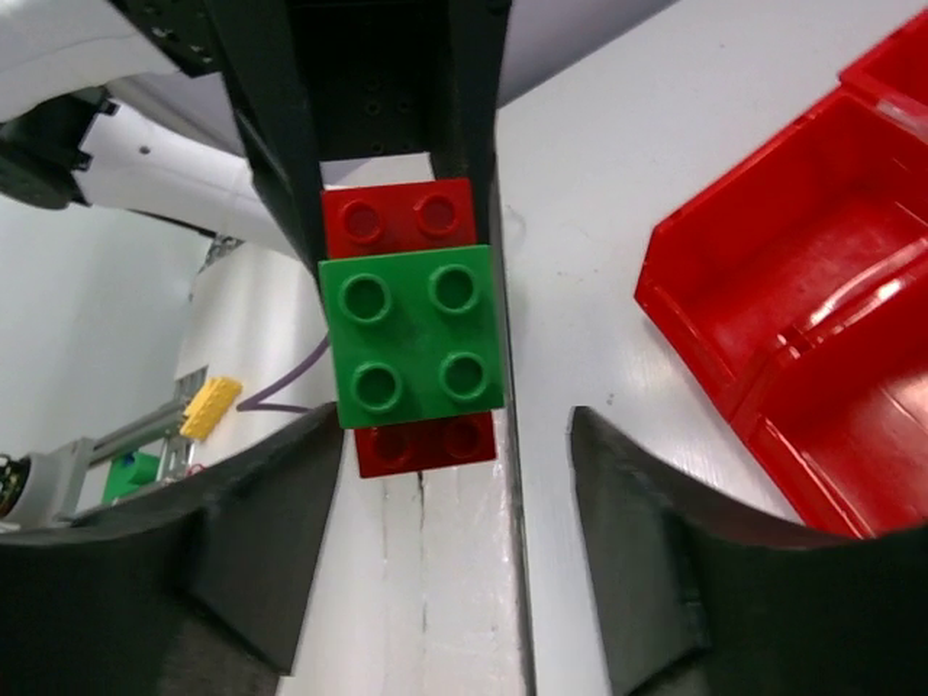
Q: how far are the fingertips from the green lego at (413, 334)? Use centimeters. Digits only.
4.6
